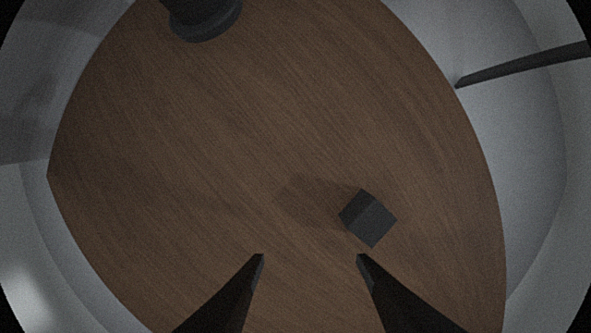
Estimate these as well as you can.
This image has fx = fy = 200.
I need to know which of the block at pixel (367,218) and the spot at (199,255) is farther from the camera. The spot at (199,255) is the more distant one.
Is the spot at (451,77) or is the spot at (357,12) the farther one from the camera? It would be the spot at (451,77).
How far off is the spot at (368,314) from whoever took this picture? 21.8 centimeters or so.
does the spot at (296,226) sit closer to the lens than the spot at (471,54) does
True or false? True
